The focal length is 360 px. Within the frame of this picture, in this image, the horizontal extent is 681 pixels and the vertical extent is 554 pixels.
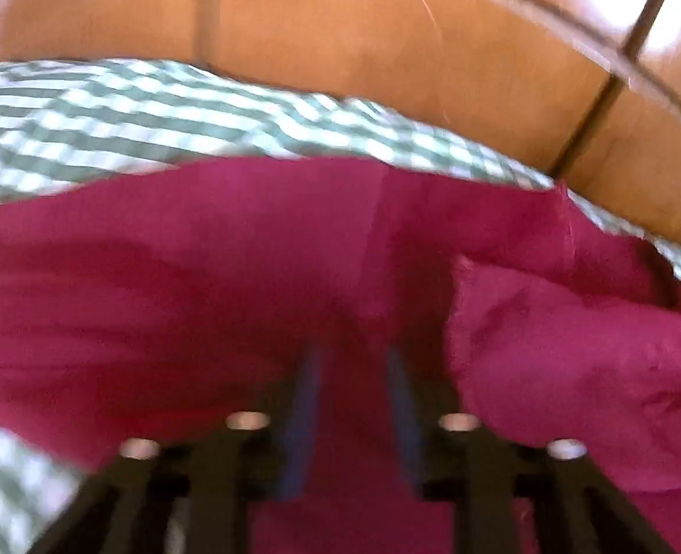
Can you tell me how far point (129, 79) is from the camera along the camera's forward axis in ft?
0.800

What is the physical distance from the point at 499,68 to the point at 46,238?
383mm

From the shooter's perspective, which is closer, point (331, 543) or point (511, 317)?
point (331, 543)

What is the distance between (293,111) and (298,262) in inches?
5.82

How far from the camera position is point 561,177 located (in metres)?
0.351

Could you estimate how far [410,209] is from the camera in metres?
0.194

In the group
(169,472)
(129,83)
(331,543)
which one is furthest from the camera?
(129,83)

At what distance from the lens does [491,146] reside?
346 millimetres

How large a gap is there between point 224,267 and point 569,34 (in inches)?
13.86

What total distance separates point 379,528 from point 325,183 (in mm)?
163

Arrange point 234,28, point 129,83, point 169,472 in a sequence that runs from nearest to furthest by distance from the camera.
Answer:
point 169,472 → point 129,83 → point 234,28

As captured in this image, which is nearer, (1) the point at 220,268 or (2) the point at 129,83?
(1) the point at 220,268

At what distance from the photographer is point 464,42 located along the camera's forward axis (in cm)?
26.6

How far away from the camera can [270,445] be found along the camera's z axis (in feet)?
0.243

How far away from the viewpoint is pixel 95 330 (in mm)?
132

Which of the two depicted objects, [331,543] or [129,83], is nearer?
[331,543]

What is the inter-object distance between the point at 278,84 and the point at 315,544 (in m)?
0.373

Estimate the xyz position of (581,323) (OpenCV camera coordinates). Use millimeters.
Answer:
(117, 23, 147)

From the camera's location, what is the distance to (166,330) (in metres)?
0.140

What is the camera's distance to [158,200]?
6.73 inches

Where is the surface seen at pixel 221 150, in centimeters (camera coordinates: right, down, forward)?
(-7.7, -8.1, 21.6)

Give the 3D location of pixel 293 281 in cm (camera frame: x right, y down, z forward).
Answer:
(-2.1, 0.2, 16.2)

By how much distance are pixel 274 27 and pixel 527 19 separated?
0.237 meters
